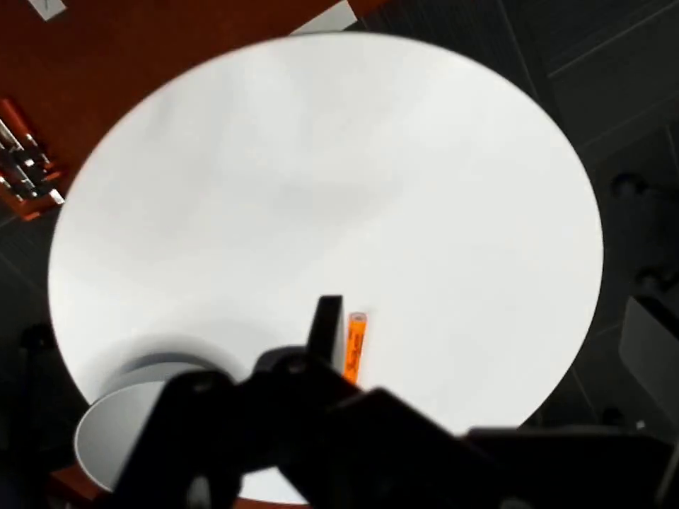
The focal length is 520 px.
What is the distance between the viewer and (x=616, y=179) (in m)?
1.403

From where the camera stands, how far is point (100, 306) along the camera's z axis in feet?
1.797

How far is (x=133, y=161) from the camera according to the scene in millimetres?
485

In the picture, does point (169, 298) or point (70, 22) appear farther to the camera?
point (70, 22)

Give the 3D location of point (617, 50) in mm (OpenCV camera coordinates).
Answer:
(692, -510, 1244)

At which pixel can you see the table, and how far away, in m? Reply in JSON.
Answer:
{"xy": [324, 177], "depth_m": 0.507}

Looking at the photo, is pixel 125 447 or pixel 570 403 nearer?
pixel 125 447

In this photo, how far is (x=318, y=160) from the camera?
0.499 metres

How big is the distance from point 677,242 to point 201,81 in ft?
5.174

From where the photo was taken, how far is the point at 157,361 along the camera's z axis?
0.586 m

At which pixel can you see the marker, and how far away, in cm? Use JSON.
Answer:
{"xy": [356, 346], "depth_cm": 59.7}

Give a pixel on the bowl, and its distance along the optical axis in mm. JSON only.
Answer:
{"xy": [115, 424], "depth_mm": 577}

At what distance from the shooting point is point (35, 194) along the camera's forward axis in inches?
51.27

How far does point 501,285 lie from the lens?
58.9 centimetres

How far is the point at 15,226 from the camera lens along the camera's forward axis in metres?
1.366

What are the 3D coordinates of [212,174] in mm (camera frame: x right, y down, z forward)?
(-117, -74, 497)

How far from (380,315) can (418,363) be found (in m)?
0.089

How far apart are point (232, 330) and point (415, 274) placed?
0.689 ft

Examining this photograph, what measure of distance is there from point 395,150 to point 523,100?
132 mm

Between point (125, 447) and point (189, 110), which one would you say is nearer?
point (189, 110)
